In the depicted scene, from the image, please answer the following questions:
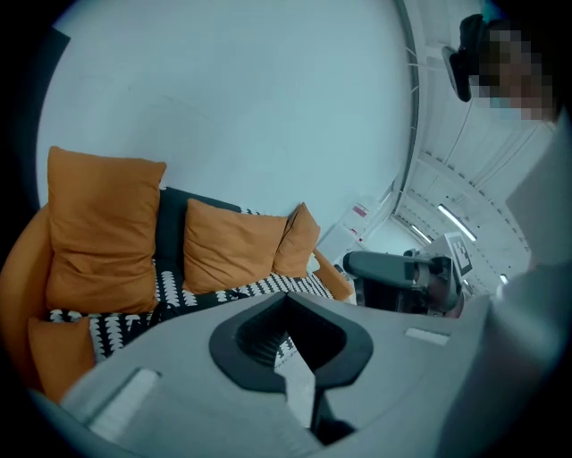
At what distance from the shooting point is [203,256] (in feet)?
1.51

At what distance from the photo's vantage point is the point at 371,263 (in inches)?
5.02

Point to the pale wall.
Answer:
(222, 89)

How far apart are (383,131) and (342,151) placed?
689 millimetres

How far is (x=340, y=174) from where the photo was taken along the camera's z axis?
1.02 meters

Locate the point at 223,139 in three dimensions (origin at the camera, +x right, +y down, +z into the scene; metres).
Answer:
(-0.233, -0.339, 0.440)

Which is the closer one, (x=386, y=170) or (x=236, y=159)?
(x=236, y=159)

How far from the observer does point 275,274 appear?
85.1 cm

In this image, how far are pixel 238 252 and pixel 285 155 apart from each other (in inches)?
20.72

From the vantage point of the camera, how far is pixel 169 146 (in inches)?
13.21

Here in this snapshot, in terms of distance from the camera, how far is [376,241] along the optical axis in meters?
4.91

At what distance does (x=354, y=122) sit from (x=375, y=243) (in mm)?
5484

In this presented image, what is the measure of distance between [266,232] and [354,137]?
0.93 metres

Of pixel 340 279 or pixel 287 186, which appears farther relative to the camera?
pixel 340 279

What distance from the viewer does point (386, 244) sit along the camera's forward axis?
4651 mm

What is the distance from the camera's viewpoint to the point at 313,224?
1.01m

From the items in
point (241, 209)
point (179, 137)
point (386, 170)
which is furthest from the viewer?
point (386, 170)

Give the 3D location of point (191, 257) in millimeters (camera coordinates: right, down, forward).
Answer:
(-353, 112, 449)
